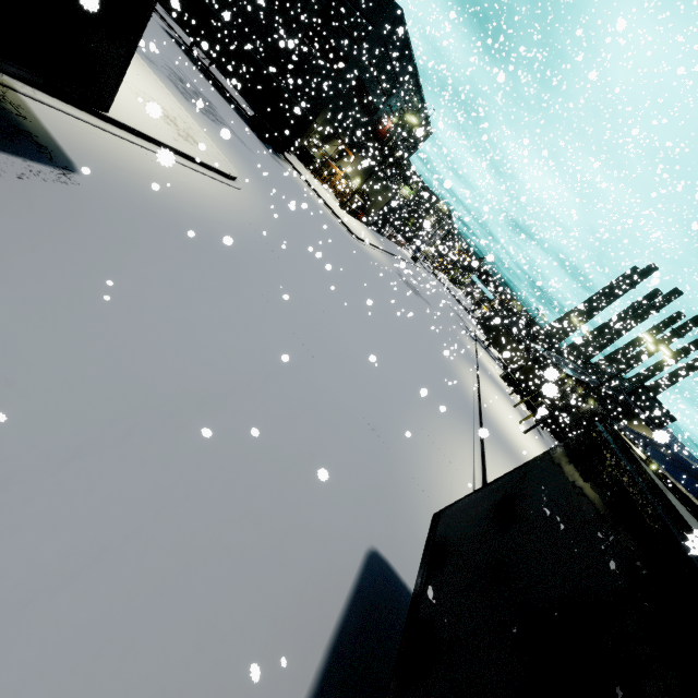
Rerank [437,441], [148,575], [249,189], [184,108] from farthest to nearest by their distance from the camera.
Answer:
[184,108], [249,189], [437,441], [148,575]

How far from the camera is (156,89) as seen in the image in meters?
14.5

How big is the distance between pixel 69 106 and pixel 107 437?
926 cm

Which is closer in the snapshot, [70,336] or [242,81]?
[70,336]

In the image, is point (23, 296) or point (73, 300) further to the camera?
point (73, 300)

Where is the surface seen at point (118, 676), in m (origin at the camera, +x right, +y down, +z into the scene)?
(-1.93, 2.75, 2.93)

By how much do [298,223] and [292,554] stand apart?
54.9ft

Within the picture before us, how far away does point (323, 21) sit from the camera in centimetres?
3225

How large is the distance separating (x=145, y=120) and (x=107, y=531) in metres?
12.7

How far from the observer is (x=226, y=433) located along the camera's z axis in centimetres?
548

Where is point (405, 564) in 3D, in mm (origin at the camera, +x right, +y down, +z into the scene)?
(1056, 4048, 6559)

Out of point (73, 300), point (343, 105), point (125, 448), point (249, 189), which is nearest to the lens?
point (125, 448)

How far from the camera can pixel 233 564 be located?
4234 mm

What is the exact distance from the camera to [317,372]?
9.05 metres

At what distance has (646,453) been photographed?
94.7 ft

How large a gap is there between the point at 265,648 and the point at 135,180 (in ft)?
32.9

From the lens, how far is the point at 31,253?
16.6 feet

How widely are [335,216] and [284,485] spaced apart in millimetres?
27512

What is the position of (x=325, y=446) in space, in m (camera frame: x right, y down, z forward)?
(-0.48, 2.00, 7.17)

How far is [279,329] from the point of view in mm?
9078

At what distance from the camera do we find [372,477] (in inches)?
303

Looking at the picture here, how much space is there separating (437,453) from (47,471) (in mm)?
10153
